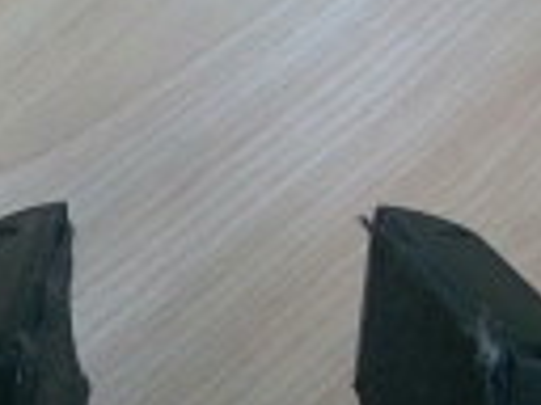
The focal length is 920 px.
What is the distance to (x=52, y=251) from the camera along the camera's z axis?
0.317 feet

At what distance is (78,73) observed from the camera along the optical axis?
0.20 metres

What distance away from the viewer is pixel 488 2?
208mm

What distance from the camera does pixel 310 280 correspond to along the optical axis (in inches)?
7.12

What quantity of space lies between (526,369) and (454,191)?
11.5 cm

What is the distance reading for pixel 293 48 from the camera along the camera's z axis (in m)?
0.20

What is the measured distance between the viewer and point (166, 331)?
0.17 m

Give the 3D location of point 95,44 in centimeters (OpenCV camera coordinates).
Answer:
(-3.9, -3.4, 19.8)

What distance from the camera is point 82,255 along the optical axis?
17.9 centimetres

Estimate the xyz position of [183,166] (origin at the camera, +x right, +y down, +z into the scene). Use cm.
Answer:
(-1.8, -0.7, 18.8)

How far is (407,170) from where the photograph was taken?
19.2 centimetres

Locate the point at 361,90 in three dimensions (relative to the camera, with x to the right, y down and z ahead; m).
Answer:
(0.018, -0.023, 0.198)

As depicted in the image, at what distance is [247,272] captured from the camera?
0.592 feet
